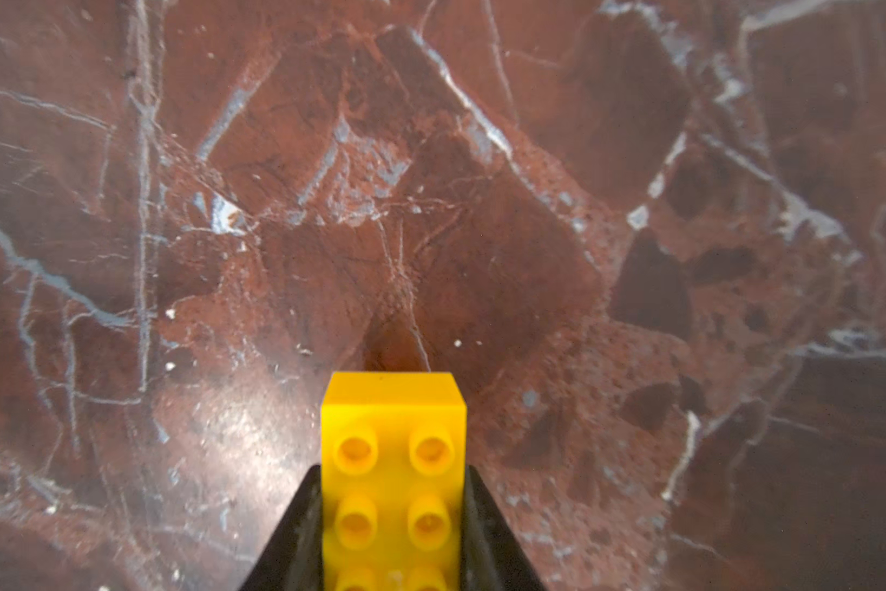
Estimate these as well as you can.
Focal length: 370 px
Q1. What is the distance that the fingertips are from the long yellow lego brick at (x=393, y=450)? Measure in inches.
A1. About 0.8 inches.

